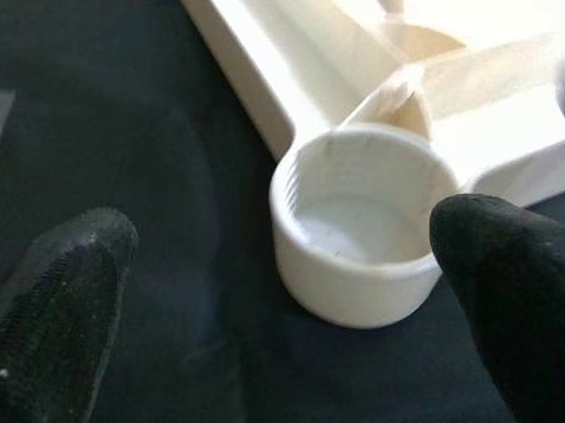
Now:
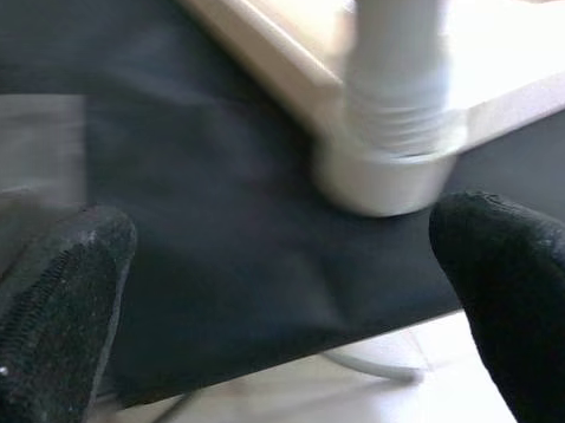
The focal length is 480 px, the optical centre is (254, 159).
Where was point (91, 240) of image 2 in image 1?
on the gripper
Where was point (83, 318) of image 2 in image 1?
on the gripper
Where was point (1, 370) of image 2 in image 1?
on the gripper
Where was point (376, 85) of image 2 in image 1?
moved
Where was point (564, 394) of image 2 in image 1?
on the gripper
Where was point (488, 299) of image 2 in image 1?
on the gripper
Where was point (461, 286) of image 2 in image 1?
on the gripper
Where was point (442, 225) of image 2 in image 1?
on the gripper
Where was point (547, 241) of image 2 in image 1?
on the gripper
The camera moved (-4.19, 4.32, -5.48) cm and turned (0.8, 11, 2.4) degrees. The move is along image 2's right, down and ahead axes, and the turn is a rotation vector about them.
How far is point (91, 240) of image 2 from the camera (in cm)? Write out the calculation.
Match in image 1: it moves with the camera, so can't triangulate
Estimated depth ≈ 8.0 cm
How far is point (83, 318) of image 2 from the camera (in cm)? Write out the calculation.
Match in image 1: it moves with the camera, so can't triangulate
Estimated depth ≈ 7.3 cm
